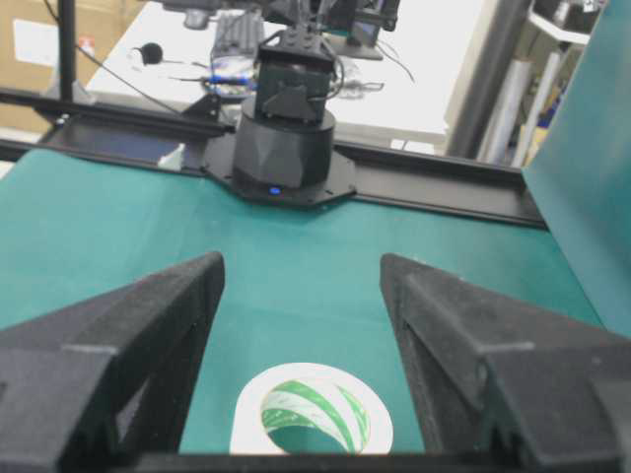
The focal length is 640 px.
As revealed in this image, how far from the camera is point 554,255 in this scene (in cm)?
80.2

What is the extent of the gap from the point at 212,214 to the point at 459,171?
39.6cm

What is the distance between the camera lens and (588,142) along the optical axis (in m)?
0.785

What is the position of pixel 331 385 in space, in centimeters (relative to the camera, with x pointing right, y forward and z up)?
(1.5, 48.3, -10.5)

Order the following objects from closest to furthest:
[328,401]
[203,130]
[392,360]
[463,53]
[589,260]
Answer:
1. [328,401]
2. [392,360]
3. [589,260]
4. [203,130]
5. [463,53]

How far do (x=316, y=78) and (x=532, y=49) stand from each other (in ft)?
4.835

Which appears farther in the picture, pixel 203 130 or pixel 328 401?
pixel 203 130

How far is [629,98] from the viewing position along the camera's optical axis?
0.719m

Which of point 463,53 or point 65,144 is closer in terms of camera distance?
point 65,144

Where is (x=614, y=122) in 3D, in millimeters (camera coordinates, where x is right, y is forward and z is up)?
(348, 737, 142)

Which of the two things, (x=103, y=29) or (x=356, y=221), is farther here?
(x=103, y=29)

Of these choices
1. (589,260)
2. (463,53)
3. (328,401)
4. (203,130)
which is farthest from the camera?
(463,53)

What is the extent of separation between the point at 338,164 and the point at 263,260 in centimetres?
23.8

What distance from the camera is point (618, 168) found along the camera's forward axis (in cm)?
71.2

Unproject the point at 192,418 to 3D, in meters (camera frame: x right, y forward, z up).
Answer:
(-0.091, 0.491, -0.132)

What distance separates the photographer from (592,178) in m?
0.761

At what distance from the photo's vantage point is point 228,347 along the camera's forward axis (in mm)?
563

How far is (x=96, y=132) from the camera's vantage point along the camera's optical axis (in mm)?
883

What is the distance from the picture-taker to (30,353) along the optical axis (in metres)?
0.084

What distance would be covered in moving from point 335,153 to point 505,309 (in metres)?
0.806

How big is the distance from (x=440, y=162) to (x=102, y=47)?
1.611 metres

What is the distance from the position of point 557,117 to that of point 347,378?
57.2 cm

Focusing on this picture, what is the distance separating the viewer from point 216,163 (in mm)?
816
